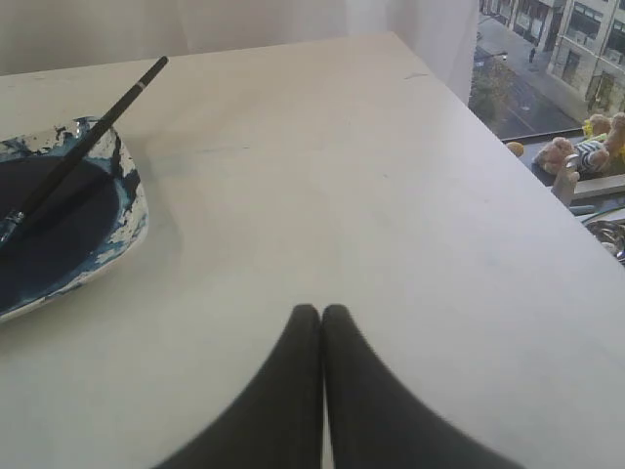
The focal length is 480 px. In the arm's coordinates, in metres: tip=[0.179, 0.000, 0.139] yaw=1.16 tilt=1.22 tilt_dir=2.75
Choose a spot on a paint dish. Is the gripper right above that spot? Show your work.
Paint dish: at (92, 219)
Going straight down, the gripper lands: below the picture
Error right in the picture ≈ -0.172 m
Error up in the picture ≈ 0.213 m
Picture right, in the arm's axes = (cos(yaw), sin(yaw)) = (cos(1.16), sin(1.16)) = (0.399, 0.917)
Picture up, in the arm's axes = (-sin(yaw), cos(yaw)) = (-0.917, 0.399)
Move = error right × picture right + error up × picture up = -0.172 × (0.399, 0.917) + 0.213 × (-0.917, 0.399) = (-0.264, -0.073) m
New position = tip + move = (0.179, 0.000) + (-0.264, -0.073) = (-0.085, -0.073) m
Length of the move = √((-0.264)² + (-0.073)²) = 0.274 m
Lined up (within 0.02 m)? 0.274 ≥ 0.02, so no
